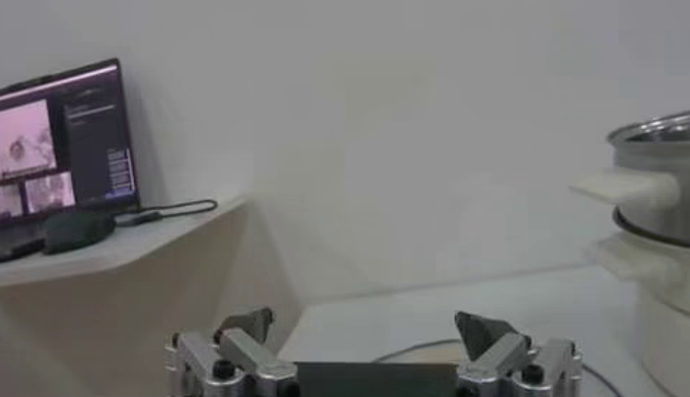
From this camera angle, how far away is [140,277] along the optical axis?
2.811 feet

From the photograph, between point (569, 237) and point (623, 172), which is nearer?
point (623, 172)

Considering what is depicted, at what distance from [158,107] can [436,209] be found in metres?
0.496

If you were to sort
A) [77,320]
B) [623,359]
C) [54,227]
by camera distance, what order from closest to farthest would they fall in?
[623,359] < [54,227] < [77,320]

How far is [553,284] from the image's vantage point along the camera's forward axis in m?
0.644

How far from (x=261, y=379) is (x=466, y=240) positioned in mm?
617

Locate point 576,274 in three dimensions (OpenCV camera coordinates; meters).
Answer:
(0.328, 0.108, 0.657)

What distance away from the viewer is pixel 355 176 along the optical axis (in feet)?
2.451

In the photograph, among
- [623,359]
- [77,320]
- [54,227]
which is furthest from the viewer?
[77,320]

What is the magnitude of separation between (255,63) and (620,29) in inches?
20.92

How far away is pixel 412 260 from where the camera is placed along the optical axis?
0.750m

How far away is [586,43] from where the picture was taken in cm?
64.5

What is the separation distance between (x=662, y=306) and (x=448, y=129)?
15.40 inches

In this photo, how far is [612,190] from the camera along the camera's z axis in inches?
13.88

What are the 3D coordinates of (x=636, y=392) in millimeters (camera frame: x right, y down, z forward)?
(261, 173, 412)

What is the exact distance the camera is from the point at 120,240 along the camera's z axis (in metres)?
0.542

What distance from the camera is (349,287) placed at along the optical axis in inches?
30.70

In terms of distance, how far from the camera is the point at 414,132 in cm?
71.6

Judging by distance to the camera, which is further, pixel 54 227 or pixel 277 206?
pixel 277 206

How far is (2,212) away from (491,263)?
85.1 cm

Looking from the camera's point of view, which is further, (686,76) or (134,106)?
(134,106)

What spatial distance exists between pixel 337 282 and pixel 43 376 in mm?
658

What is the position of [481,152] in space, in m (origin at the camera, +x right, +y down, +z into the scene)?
(0.204, -0.069, 0.700)
